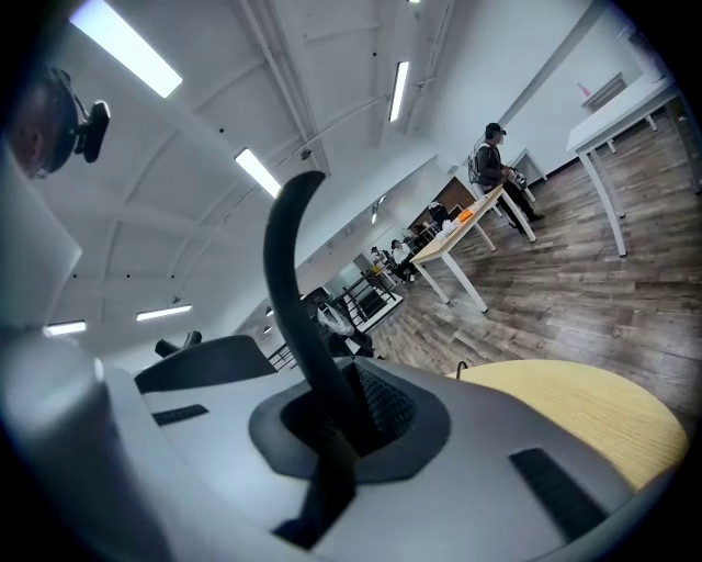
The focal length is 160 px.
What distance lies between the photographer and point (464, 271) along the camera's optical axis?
2.256m

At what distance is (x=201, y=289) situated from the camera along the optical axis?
3.460 meters

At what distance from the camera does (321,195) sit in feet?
11.759

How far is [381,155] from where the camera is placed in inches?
137.16

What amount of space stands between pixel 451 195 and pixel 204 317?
821.3 cm

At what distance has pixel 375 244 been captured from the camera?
510.6 centimetres

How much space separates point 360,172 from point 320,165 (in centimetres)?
95.7

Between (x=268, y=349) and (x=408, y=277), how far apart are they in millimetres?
5177

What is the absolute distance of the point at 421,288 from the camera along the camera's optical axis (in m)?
3.162

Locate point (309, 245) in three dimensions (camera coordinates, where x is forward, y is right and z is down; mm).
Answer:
(3602, -935, -701)

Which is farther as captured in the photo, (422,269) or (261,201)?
(261,201)

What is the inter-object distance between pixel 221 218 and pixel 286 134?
2.013 m

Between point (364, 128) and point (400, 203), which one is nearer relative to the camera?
point (364, 128)

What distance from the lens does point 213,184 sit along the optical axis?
202.7cm

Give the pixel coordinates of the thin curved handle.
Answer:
(287, 273)

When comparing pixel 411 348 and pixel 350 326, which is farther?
pixel 411 348

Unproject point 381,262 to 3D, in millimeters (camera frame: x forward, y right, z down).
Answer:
(4944, 895, -417)

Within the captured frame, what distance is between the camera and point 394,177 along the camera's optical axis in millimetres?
3471
